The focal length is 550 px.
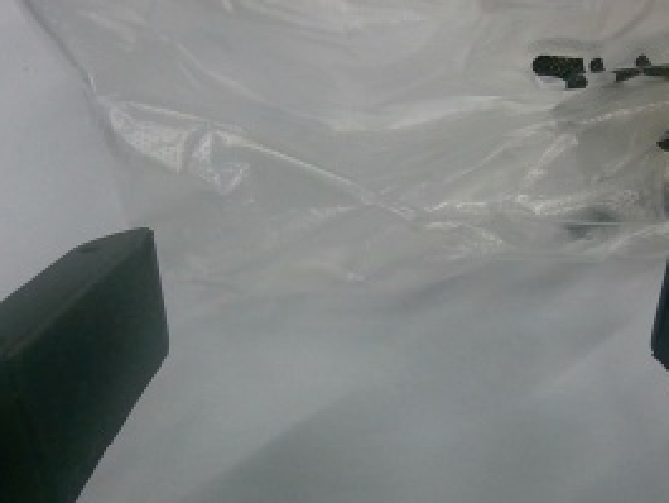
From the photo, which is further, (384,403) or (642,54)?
(642,54)

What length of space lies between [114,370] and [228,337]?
0.054 metres

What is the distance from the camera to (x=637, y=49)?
14.1 cm

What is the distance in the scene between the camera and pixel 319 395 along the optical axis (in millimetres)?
121

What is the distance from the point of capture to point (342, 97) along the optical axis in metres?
0.148

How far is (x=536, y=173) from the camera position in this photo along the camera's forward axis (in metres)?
0.127

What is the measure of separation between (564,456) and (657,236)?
5.4 cm

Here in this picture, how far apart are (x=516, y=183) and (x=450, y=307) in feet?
0.109

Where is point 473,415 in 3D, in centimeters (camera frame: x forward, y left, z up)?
(11.3, -2.9, -3.5)

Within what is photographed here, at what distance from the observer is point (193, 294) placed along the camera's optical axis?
0.143m

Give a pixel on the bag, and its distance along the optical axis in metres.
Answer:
(405, 125), 0.155 metres

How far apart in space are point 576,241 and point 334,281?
0.056 metres

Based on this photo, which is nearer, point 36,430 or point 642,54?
point 36,430

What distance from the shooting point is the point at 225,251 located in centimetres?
12.1

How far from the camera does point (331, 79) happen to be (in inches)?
5.61

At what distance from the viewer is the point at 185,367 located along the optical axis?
12.9 cm

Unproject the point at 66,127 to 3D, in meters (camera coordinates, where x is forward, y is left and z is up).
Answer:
(0.199, 0.093, 0.043)

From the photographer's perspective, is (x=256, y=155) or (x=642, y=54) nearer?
(x=256, y=155)
